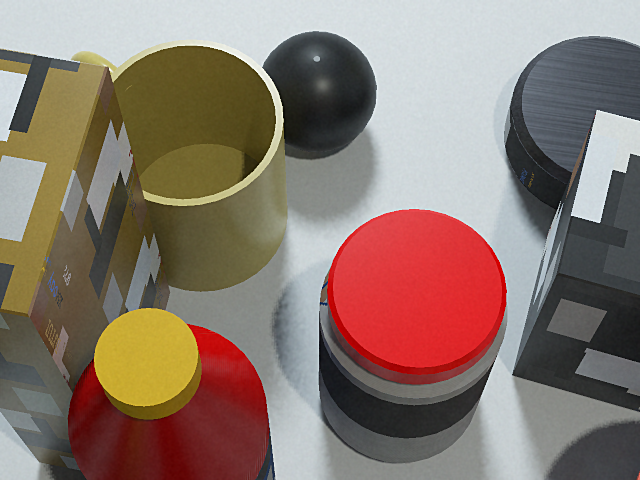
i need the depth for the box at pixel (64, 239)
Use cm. 39.0 centimetres
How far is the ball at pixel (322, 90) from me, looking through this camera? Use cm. 56.3 centimetres
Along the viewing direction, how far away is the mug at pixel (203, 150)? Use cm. 60.6 centimetres
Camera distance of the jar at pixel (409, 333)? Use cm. 44.6 centimetres
